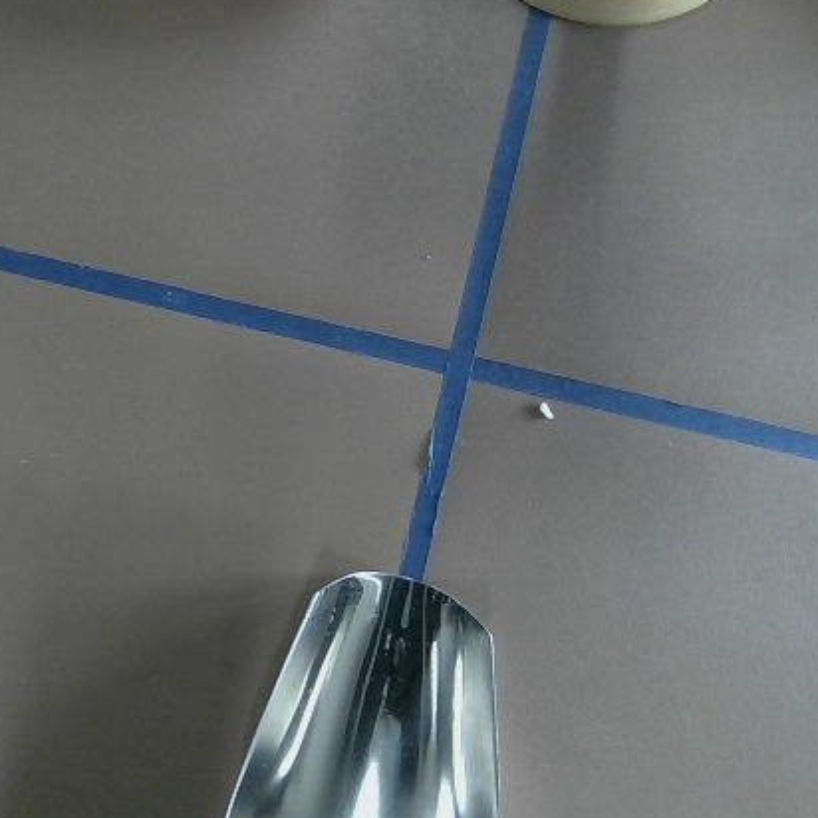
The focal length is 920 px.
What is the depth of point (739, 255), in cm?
38.2
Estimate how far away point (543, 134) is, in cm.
38.8
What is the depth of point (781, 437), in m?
0.373
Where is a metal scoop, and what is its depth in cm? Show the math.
Pixel: (370, 749)
Edges: (253, 740), (497, 740)
Size in pixels = 497 − 253 = 244 px
True size ≈ 9.2 cm
Distance = focal length × true size ÷ size in pixels = 920 × 9.2 ÷ 244 = 34.7 cm
